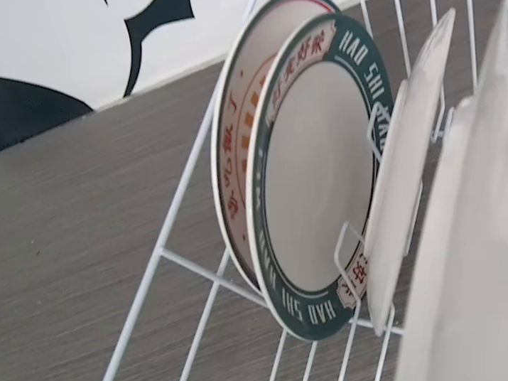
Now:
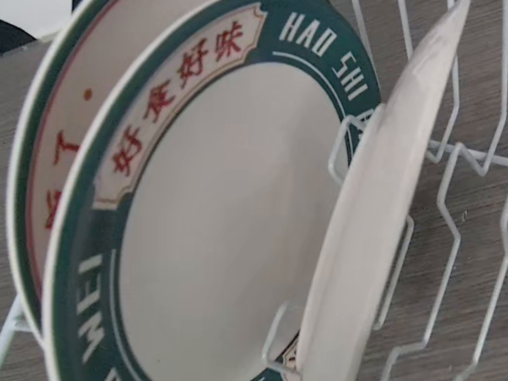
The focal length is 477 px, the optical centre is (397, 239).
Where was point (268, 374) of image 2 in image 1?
[333, 287]
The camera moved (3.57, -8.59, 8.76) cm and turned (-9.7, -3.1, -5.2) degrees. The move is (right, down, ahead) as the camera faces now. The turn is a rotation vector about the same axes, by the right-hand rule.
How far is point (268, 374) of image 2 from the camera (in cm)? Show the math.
In image 1: (333, 287)
Lens distortion: small, but non-square pixels can throw off triangulation
Depth ~ 22.3 cm
